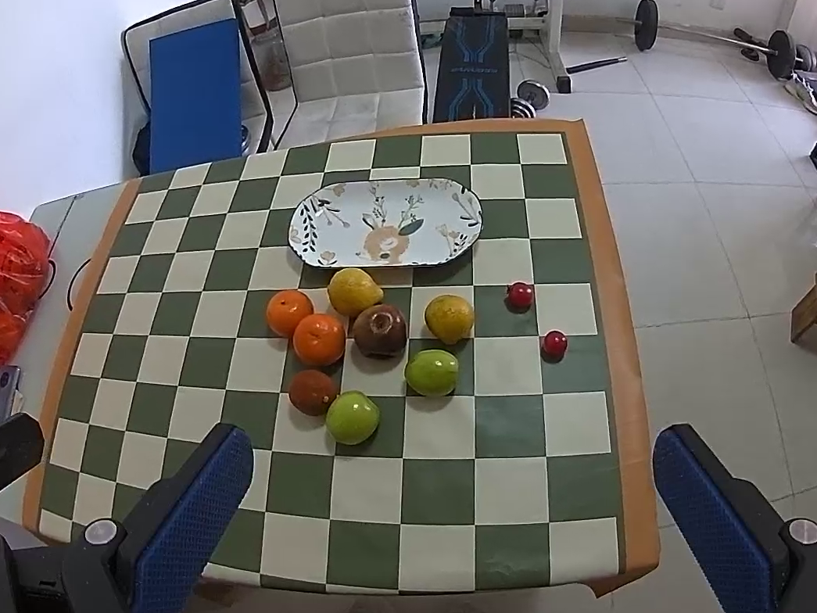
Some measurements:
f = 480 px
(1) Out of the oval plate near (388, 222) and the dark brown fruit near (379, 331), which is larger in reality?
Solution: the oval plate
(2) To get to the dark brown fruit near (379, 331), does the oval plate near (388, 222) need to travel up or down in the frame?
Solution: down
